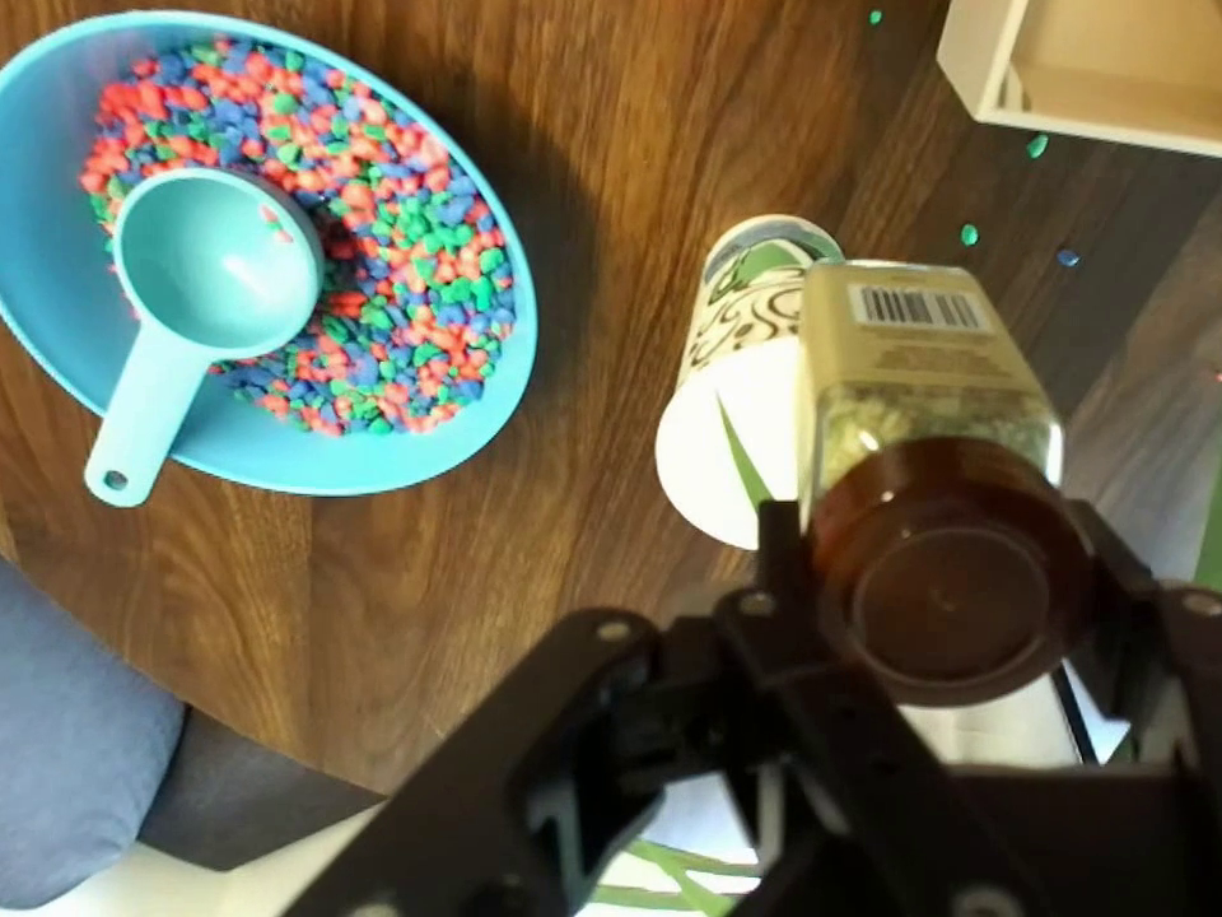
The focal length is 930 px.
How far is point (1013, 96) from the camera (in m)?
0.29
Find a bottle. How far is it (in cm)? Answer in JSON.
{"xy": [950, 552], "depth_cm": 13.8}
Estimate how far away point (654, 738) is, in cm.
11.6
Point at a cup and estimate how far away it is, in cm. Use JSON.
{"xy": [740, 354], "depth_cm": 27.5}
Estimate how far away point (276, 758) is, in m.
1.44
